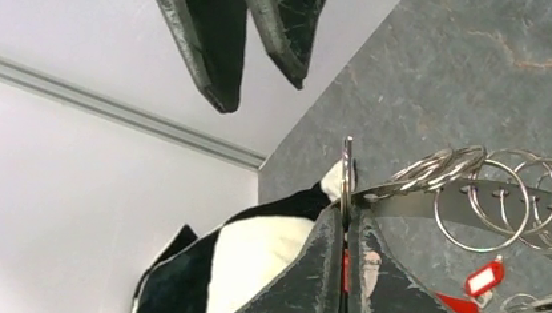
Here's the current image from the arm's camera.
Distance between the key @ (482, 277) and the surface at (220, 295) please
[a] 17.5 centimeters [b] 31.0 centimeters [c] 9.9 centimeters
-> b
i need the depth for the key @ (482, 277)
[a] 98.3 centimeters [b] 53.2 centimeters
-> b
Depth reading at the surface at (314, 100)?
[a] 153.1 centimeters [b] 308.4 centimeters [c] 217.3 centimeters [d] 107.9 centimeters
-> d
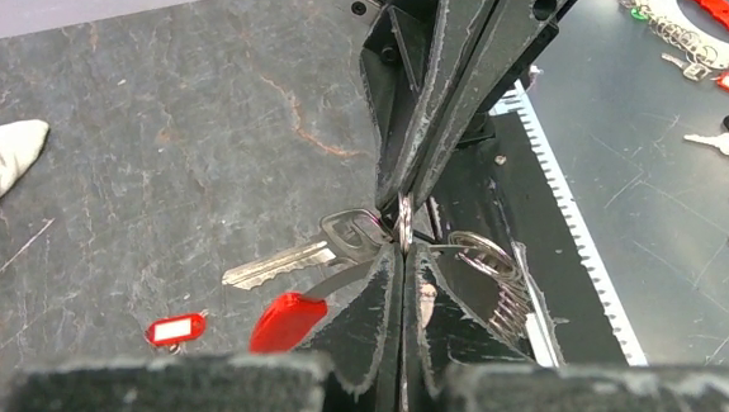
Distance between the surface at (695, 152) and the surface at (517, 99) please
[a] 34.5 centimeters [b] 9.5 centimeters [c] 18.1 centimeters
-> c
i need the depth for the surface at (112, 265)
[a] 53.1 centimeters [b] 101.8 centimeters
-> a
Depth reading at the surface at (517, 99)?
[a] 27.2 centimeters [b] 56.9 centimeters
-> b
